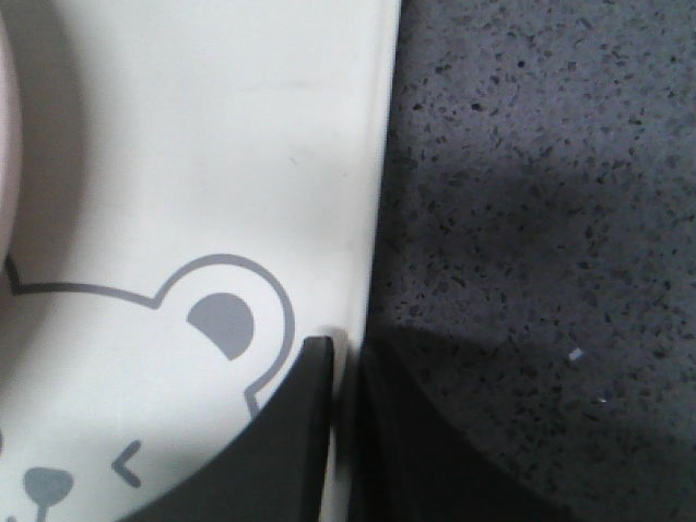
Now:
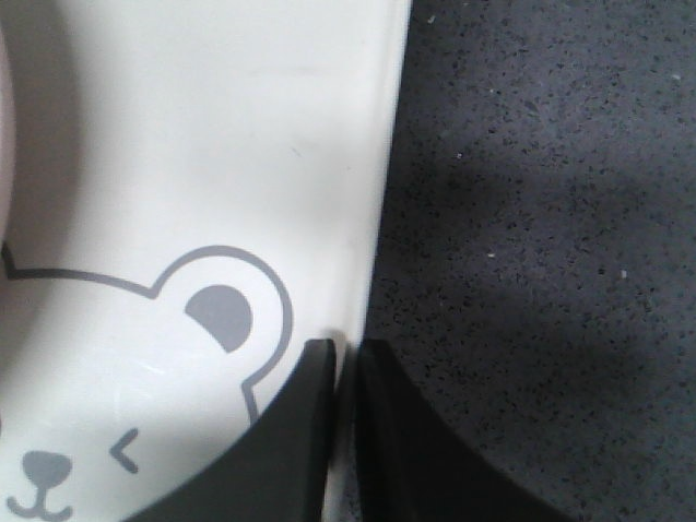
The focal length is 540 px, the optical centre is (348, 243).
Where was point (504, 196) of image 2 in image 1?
[689, 483]
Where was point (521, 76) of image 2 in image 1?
out of view
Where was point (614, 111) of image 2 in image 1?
out of view
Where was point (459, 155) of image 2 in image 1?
[607, 402]
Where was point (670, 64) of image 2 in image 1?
out of view
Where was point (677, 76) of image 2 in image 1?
out of view
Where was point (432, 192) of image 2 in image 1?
[559, 471]
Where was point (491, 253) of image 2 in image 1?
out of view
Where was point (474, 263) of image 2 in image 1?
out of view
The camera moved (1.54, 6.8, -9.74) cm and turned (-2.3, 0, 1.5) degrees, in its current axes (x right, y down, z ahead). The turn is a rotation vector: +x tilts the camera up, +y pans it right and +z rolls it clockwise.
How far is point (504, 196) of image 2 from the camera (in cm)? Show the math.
Same point in image 1: (689, 483)
Lens distortion: small
Without the rotation = (689, 483) rotated by (2.3, 0, -1.5) degrees = (689, 449)
Disparity in y = 449 - 196 = 253 px
Pixels from centre = 449 - 243 = 206 px
Depth = (focal length * move down - pixels from centre * move ahead) / disparity = (540 * 6.8 - 206 * (-9.74)) / 253 = (3672 - (-2006.44)) / 253 = 5678.44 / 253 = 22.4 cm
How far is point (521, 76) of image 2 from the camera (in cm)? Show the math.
Same point in image 1: out of view, so can't triangulate
Depth by eye: about 23.2 cm
